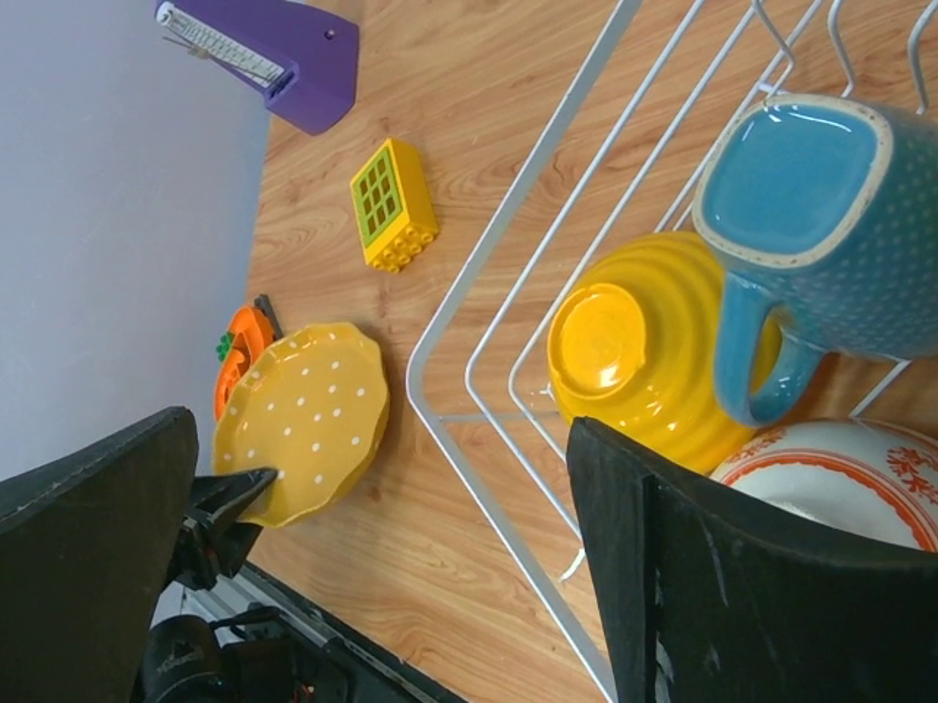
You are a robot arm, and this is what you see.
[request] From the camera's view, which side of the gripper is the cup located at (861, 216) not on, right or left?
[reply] Left
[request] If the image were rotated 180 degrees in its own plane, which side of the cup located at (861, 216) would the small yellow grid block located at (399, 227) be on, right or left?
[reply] Right
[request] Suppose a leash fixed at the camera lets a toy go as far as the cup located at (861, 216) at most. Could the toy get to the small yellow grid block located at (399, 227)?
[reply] No
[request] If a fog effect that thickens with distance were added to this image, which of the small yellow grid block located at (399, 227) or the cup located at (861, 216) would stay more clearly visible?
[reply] The cup
